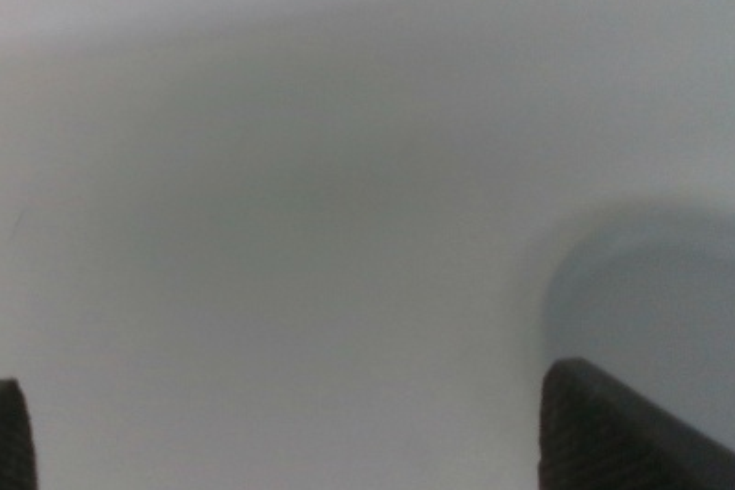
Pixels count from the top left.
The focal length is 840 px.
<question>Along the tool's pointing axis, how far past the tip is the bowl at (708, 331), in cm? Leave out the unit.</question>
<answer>31.6</answer>
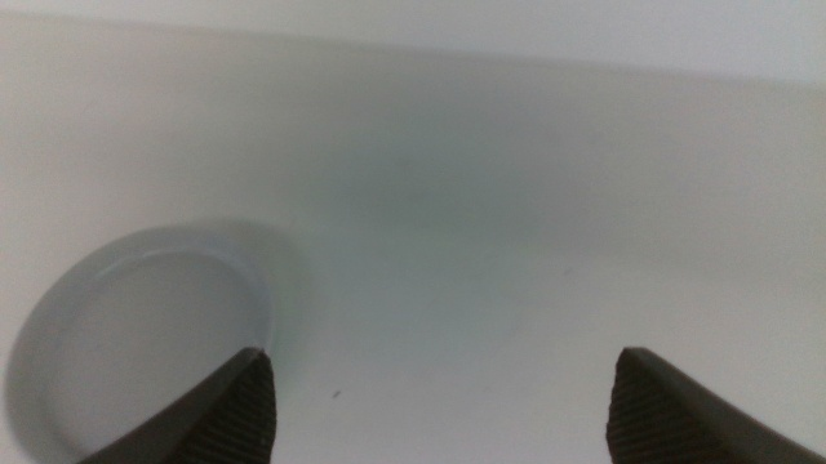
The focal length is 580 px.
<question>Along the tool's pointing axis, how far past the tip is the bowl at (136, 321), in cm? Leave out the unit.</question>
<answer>29.6</answer>
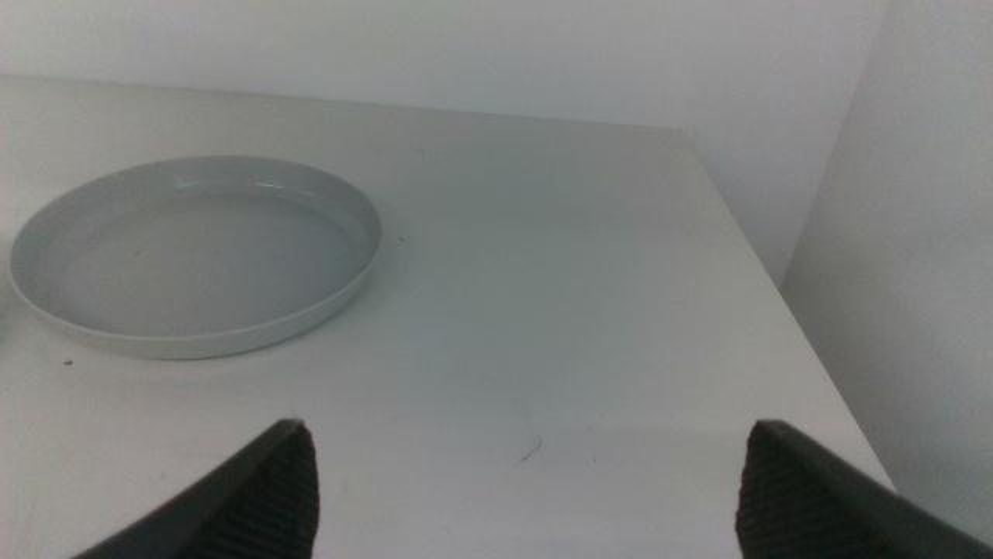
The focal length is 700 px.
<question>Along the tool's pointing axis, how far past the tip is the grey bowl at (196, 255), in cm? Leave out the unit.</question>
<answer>27.7</answer>
